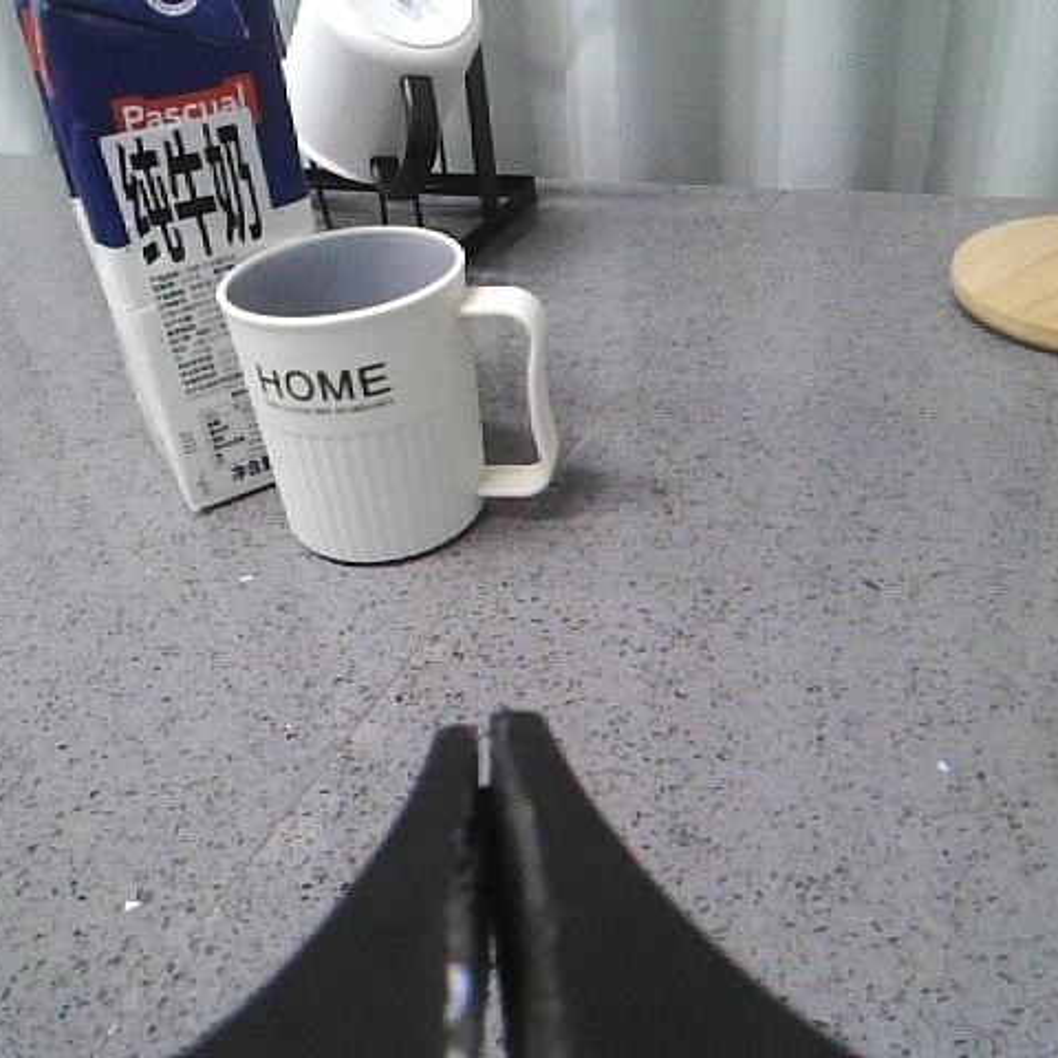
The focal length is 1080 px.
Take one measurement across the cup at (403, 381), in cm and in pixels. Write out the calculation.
Real size: about 11.5 cm
Edge pixels: (354, 228), (454, 538)
Apparent size = sqrt((454 - 354)^2 + (538 - 228)^2) = 326 px
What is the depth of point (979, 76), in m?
0.595
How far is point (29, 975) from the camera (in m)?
0.257
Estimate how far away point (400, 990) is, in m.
0.068
